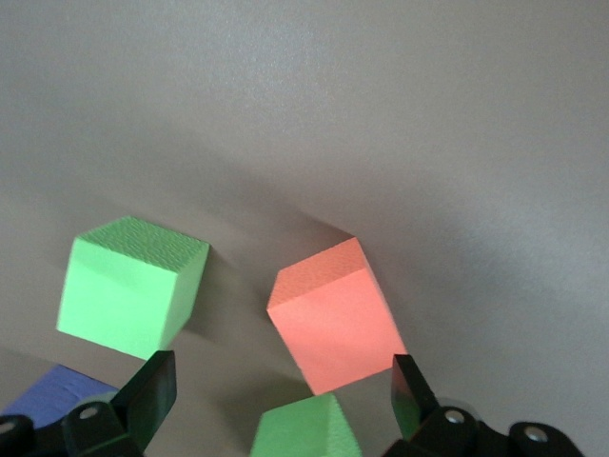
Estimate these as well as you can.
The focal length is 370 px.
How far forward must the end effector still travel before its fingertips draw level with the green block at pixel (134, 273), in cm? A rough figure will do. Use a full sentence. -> The gripper's remaining advance to be level with the green block at pixel (134, 273) is 3 cm.
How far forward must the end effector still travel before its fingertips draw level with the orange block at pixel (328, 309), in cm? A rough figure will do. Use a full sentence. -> The gripper's remaining advance to be level with the orange block at pixel (328, 309) is 3 cm.
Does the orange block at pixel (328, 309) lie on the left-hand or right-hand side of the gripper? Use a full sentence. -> In this image, the orange block at pixel (328, 309) sits on the gripper's right.
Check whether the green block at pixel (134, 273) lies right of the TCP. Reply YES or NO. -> NO
